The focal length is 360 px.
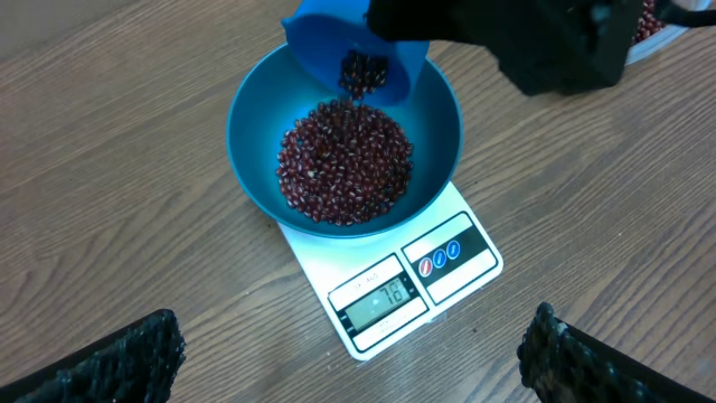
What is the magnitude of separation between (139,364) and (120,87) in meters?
0.41

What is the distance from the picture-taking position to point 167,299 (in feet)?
1.05

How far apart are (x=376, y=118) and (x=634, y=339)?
11.54 inches

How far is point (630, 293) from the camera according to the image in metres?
0.32

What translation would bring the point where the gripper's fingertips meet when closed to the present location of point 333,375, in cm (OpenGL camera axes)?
(-2.0, -10.9, -20.4)

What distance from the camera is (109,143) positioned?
371 mm

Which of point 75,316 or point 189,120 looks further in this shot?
point 189,120

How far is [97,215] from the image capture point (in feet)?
1.13

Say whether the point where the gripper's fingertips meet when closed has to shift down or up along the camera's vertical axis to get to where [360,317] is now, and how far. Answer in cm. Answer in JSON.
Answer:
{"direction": "down", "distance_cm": 6.0}

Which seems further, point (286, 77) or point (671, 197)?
point (671, 197)

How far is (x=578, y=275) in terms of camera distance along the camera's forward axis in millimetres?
325

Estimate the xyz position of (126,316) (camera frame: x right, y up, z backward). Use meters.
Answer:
(-0.204, -0.100, -0.315)

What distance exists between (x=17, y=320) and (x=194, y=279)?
15.4 cm

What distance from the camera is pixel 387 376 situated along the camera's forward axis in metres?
0.30

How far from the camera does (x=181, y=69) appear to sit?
40.1 centimetres

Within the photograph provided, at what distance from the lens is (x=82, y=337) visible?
309mm

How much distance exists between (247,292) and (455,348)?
186 mm

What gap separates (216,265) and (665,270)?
16.03 inches

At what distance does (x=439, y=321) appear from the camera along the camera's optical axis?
312mm

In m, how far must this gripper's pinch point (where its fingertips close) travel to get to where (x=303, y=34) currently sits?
0.19

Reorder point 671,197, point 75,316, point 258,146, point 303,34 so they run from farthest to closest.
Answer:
point 671,197
point 75,316
point 258,146
point 303,34

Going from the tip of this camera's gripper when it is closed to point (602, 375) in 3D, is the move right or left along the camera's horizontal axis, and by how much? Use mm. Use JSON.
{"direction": "right", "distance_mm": 48}

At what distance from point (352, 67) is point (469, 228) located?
0.17 metres

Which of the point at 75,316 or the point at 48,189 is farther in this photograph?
the point at 48,189

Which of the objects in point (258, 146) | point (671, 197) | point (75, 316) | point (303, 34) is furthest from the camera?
point (671, 197)

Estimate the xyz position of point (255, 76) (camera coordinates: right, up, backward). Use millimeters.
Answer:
(-79, 96, -276)

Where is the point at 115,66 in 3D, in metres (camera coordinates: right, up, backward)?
(-0.273, 0.152, -0.403)
